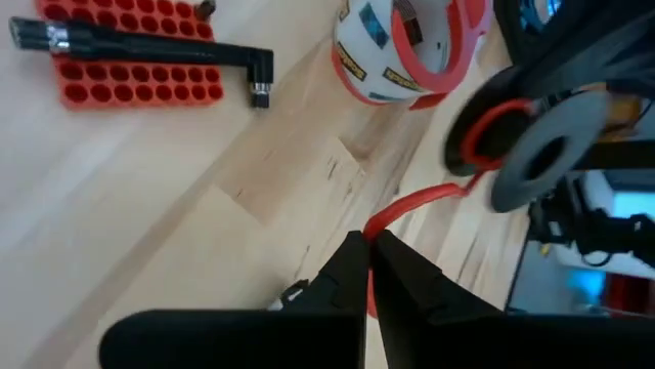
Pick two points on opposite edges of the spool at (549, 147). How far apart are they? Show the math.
True span ≈ 7.5 cm
Edge pixels: (493, 210), (601, 91)
Span in the image = sqrt((601 - 493)^2 + (210 - 91)^2) = 161 px
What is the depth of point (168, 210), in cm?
16.2
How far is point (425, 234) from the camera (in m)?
0.308
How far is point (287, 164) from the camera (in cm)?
20.8
